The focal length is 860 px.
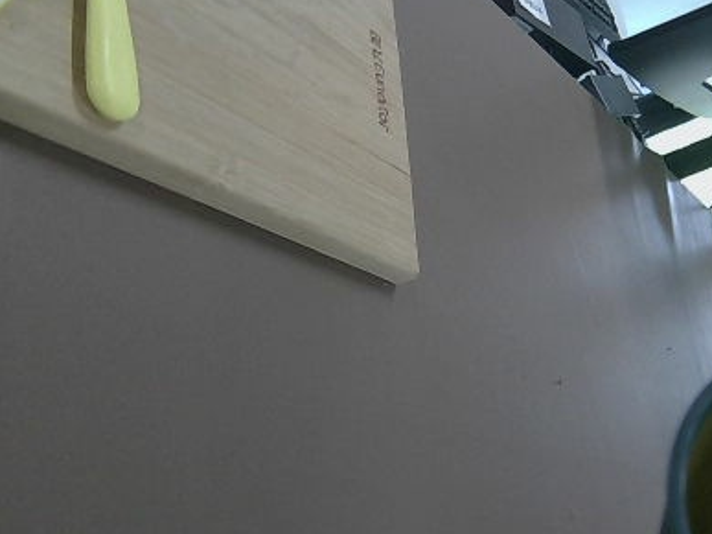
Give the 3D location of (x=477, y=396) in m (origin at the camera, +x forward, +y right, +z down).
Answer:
(0.513, 0.073, 0.078)

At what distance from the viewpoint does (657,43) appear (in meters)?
0.88

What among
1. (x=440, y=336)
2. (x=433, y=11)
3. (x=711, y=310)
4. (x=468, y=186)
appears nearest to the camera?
(x=440, y=336)

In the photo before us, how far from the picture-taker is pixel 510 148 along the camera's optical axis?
2.203 feet

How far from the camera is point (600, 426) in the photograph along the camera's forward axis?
0.65 m

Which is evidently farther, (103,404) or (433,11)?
(433,11)

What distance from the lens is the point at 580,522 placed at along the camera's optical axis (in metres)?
0.57

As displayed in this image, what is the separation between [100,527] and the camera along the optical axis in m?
0.29

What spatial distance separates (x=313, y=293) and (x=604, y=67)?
3.179 feet

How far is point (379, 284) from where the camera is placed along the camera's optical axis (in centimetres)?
46.7

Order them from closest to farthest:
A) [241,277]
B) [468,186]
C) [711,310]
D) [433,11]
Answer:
[241,277]
[468,186]
[433,11]
[711,310]

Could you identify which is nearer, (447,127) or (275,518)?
(275,518)

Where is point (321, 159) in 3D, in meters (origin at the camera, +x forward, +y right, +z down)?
(0.430, -0.017, -0.054)

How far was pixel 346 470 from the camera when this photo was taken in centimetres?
39.9

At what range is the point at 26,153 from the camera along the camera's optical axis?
316 mm

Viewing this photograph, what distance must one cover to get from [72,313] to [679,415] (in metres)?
0.66

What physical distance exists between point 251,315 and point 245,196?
52 millimetres

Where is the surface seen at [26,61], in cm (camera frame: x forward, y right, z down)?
(30.6, -11.3, -7.1)

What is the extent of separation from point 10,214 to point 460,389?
0.920 feet

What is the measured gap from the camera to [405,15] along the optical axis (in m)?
0.59

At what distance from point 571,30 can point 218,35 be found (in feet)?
2.46

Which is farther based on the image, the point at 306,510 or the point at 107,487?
the point at 306,510

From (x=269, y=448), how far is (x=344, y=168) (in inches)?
5.98
